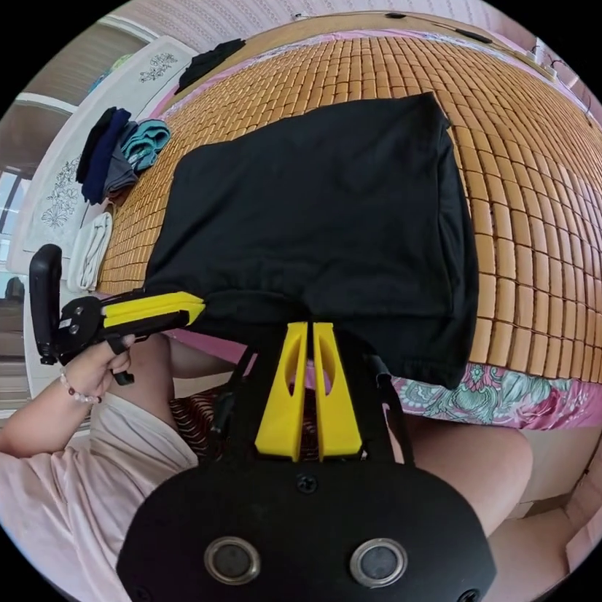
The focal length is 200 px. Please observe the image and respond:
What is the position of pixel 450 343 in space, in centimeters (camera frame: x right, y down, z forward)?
(12.8, 3.4, 14.5)

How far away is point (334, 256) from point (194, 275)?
19.6 cm

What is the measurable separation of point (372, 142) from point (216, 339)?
12.95 inches

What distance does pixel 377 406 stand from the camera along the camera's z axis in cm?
6.5

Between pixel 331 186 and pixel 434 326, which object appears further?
pixel 331 186

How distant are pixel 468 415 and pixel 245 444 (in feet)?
0.741

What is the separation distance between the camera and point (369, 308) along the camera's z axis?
6.70 inches

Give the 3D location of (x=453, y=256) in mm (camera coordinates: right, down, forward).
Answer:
(129, -41, 145)

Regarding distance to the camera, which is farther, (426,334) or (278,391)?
(426,334)

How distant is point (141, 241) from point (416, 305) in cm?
56.9

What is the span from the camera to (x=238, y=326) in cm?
23.4

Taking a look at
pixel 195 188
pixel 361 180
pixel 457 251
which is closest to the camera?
pixel 457 251

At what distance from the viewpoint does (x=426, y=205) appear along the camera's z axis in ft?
0.510

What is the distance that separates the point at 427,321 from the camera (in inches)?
6.14

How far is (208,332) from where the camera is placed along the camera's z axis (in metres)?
0.260

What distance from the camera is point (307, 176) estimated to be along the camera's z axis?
217 millimetres

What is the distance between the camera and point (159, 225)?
1.241ft

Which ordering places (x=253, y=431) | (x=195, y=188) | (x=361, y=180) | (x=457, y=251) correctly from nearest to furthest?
(x=253, y=431) < (x=457, y=251) < (x=361, y=180) < (x=195, y=188)

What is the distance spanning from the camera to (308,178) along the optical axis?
216mm

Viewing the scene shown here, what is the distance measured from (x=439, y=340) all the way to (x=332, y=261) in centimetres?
12.1

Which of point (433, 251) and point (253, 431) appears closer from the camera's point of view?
point (253, 431)

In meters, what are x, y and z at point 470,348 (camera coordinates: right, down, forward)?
(0.145, 0.037, 0.136)

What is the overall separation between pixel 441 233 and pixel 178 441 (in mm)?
446
